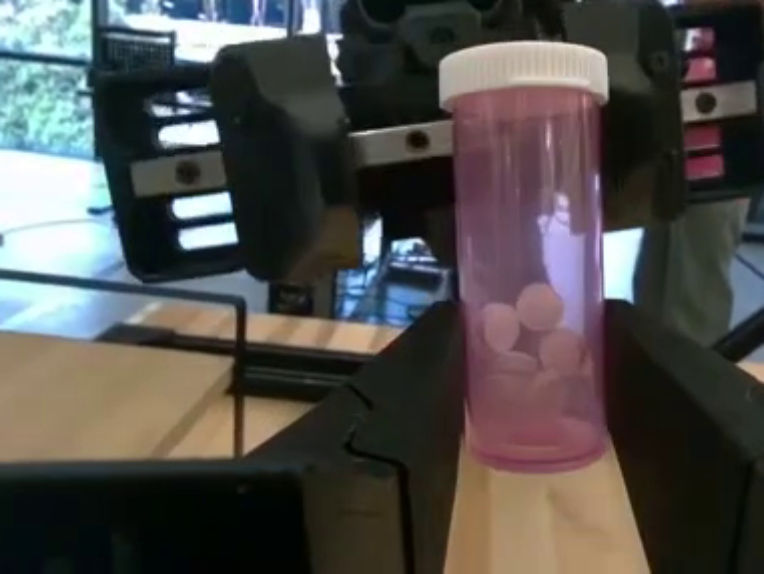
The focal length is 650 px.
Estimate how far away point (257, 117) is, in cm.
15.0
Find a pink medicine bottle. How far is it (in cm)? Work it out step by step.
Location: (524, 89)
Endpoints: (523, 43), (523, 470)
Size in the image = 470 - 43 = 427 px
True size ≈ 6.4 cm
Distance from the camera = focal length × true size / size in the image = 650 × 6.4 / 427 = 9.7 cm
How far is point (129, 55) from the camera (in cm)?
382.6
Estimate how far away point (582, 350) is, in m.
0.097
